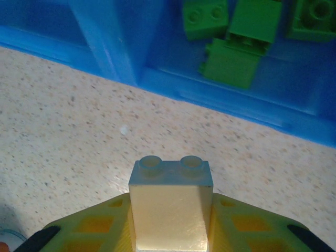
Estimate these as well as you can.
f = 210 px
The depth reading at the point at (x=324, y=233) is 18 cm.
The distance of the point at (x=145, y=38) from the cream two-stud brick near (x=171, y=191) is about 9 cm.
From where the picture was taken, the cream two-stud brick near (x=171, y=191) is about 8 cm away.
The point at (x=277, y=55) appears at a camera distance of 17 cm.
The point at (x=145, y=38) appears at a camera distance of 13 cm.
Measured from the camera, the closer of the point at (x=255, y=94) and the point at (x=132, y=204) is the point at (x=132, y=204).
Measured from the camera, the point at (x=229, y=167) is 19 cm away.
